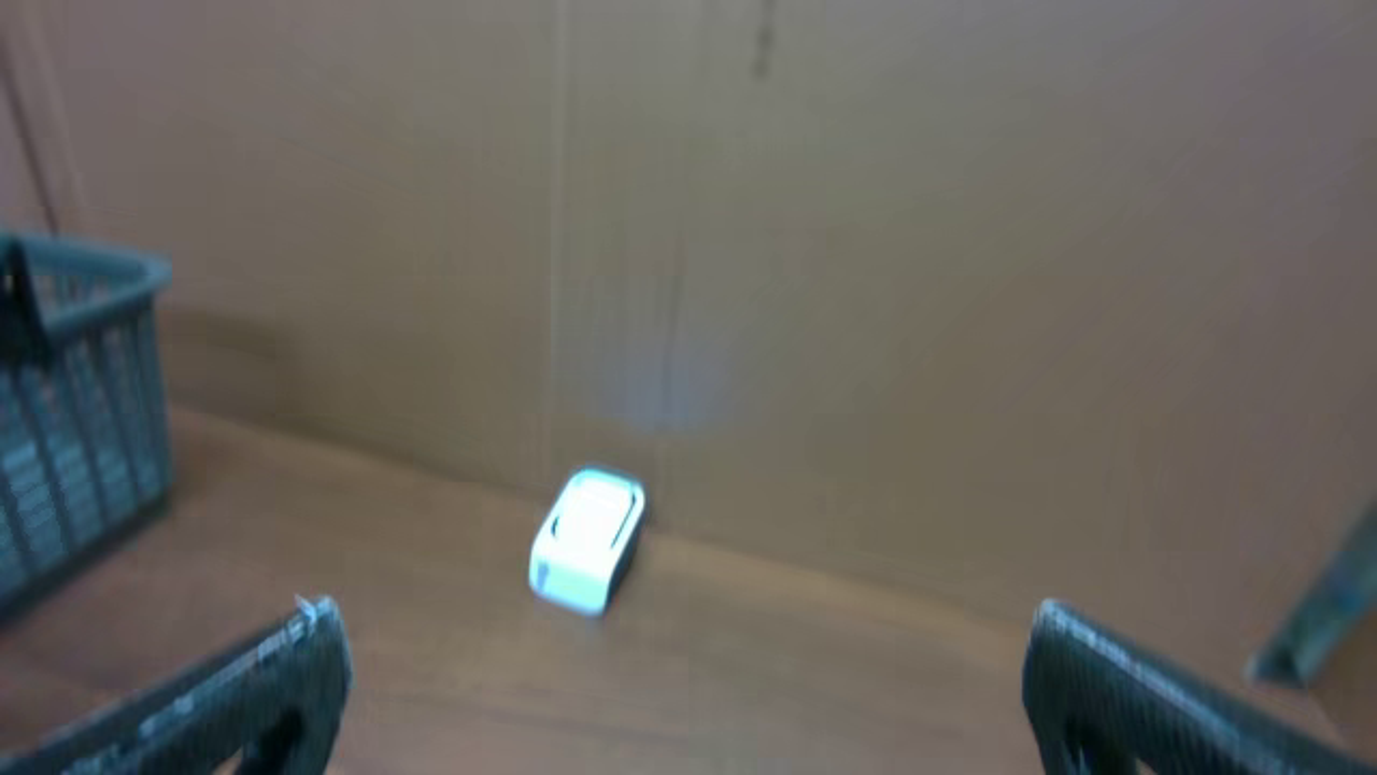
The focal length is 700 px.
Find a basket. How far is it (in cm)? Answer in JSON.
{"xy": [82, 412], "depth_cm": 63.7}
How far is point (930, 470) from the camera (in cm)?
73.1
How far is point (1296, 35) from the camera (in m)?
0.504
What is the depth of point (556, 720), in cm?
61.4
